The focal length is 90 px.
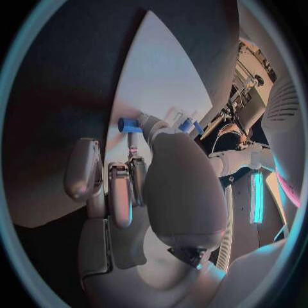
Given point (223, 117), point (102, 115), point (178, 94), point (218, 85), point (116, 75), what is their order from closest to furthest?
point (116, 75) → point (102, 115) → point (178, 94) → point (218, 85) → point (223, 117)

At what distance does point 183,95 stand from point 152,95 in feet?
0.226

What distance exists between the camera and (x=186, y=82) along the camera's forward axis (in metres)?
0.112

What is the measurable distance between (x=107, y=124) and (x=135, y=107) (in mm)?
38

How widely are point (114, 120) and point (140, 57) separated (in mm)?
61

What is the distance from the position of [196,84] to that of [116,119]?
14.8 centimetres

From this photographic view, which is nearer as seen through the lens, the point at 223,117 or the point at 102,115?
the point at 102,115

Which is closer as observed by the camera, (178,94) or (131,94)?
(131,94)

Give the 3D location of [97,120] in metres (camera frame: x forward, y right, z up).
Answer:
(0.082, -0.060, 0.029)

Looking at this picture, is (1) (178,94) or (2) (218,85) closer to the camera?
(1) (178,94)

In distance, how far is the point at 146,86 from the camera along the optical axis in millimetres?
85

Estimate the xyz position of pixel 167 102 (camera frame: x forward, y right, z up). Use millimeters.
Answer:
(128, 26, 65)

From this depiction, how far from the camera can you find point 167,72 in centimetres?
8.3

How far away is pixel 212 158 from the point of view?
1.265ft

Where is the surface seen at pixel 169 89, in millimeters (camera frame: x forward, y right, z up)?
(108, 26, 72)

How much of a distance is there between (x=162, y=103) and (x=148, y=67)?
5.6 centimetres

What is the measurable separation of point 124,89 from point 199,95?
0.562 ft

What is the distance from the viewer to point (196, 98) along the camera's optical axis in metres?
0.167

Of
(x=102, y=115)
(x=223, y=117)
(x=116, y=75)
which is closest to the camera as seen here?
(x=116, y=75)

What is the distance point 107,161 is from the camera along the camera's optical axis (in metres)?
0.145

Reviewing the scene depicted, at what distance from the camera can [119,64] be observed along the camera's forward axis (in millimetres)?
55

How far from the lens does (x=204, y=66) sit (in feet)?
0.331

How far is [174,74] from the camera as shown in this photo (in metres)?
0.090
